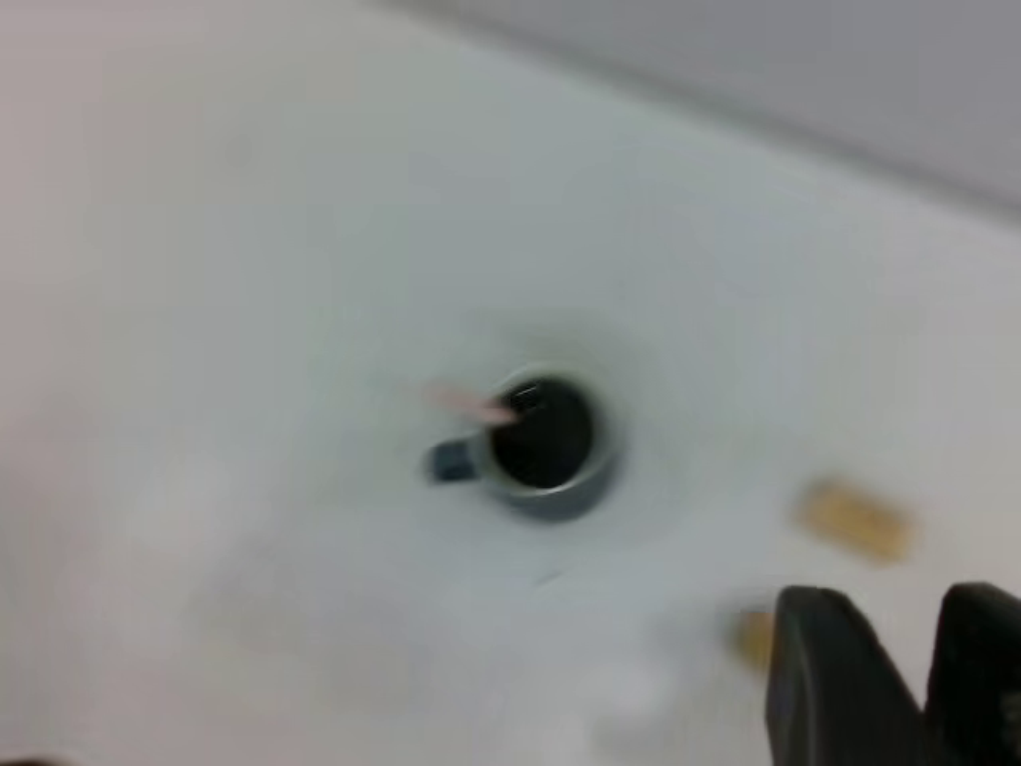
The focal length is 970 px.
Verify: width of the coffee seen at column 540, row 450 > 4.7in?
No.

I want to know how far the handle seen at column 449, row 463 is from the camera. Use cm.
65.2cm.

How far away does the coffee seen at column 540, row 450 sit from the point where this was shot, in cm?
60.4cm.

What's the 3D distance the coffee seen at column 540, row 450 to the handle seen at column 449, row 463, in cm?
7.7cm.

